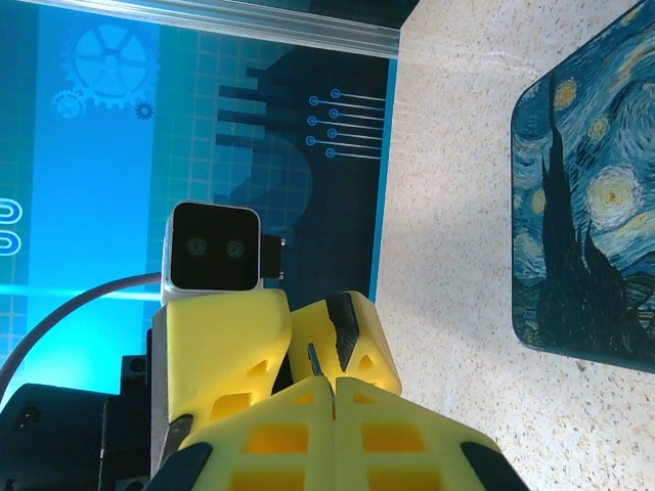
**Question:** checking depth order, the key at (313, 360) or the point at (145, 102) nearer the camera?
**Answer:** the key at (313, 360)

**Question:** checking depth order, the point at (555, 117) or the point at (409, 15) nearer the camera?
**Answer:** the point at (555, 117)

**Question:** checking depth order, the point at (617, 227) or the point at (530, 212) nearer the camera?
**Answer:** the point at (617, 227)

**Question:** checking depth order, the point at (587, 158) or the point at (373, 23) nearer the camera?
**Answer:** the point at (587, 158)

